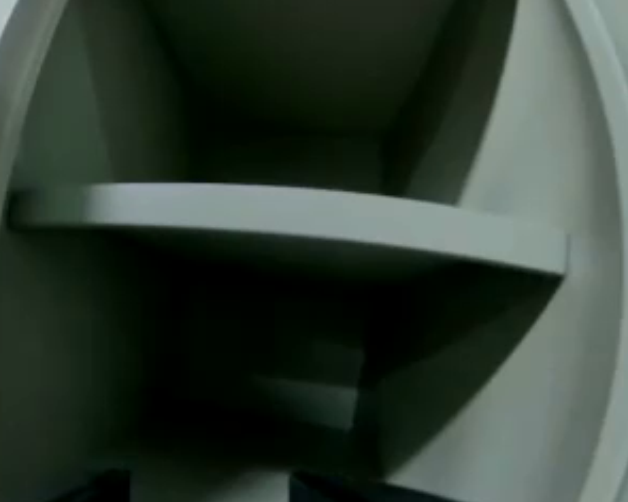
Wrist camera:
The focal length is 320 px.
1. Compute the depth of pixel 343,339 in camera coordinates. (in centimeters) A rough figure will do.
approx. 48 cm
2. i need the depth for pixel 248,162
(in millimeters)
approx. 514 mm
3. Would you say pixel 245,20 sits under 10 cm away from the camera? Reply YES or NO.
NO
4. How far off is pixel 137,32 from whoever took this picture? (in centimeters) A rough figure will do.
approx. 25 cm
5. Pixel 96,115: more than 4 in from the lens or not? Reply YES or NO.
YES
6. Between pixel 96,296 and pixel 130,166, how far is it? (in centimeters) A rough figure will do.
approx. 13 cm
